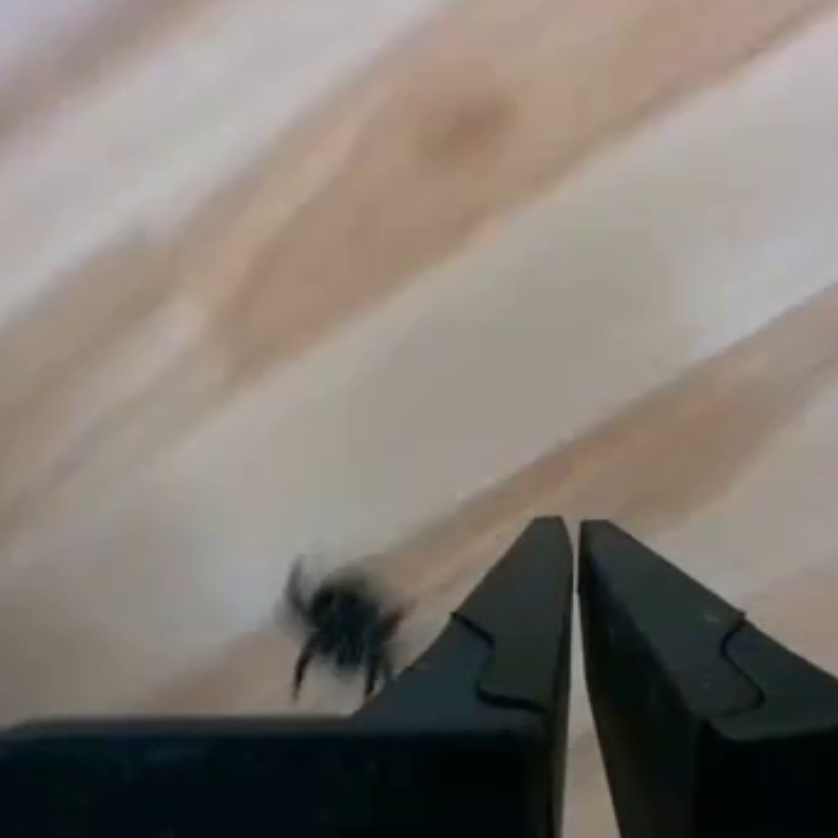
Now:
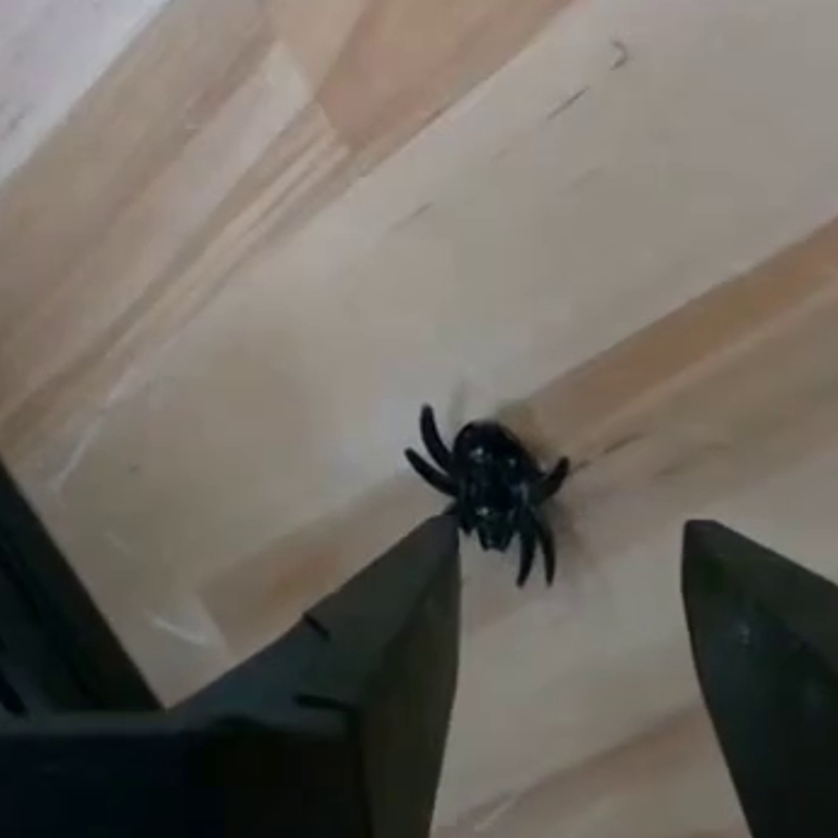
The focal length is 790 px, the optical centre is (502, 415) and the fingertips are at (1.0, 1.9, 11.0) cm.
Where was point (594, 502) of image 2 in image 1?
[427, 633]
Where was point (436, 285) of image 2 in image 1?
[299, 469]
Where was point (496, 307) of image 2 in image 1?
[348, 486]
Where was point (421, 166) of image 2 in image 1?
[291, 384]
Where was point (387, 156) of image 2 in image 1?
[264, 379]
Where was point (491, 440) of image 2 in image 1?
[346, 587]
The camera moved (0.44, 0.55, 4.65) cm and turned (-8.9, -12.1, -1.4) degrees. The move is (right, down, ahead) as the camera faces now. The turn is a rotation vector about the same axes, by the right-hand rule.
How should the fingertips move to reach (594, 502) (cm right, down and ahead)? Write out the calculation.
Match in image 1: (427, 633)
Lens distortion: small
Corrected for the turn = (427, 633) rotated by (8.9, 12.1, 1.4) degrees = (591, 505)
Shift in x = 591 - 594 = -3 px, too small to triangulate
Estimated depth: about 12.9 cm
Right of the camera = (x - centre x) * depth / focal length = (594 - 502) * 12.9 / 790 = 1.5 cm
Down from the camera = (y - centre y) * depth / focal length = (502 - 415) * 12.9 / 790 = 1.4 cm
From the fingertips = (right, down, depth) - fingertips = (1.5, 1.4, 12.9) - (1.0, 1.9, 11.0) = (0.5, -0.5, 1.9) cm
Would the fingertips close on that exact spot? no
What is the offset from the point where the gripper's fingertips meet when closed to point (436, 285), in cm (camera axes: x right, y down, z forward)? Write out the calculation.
Match in image 1: (299, 469)
Lens distortion: small
Corrected for the turn = (299, 469) rotated by (8.9, 12.1, 1.4) degrees = (470, 343)
Shift in y = 343 - 285 = 58 px
Pixels from centre = 343 - 415 = -72 px
Depth = (focal length * move down - pixels from centre * move ahead) / shift = (790 * 0.55 - (-72) * 4.65) / 58 = (434.5 - (-334.8)) / 58 = 769.3 / 58 = 13.3 cm
Right of the camera = (x - centre x) * depth / focal length = (436 - 502) * 13.3 / 790 = -1.1 cm
Down from the camera = (y - centre y) * depth / focal length = (285 - 415) * 13.3 / 790 = -2.2 cm
From the fingertips = (right, down, depth) - fingertips = (-1.1, -2.2, 13.3) - (1.0, 1.9, 11.0) = (-2.1, -4.1, 2.3) cm
Would the fingertips close on that exact spot? no
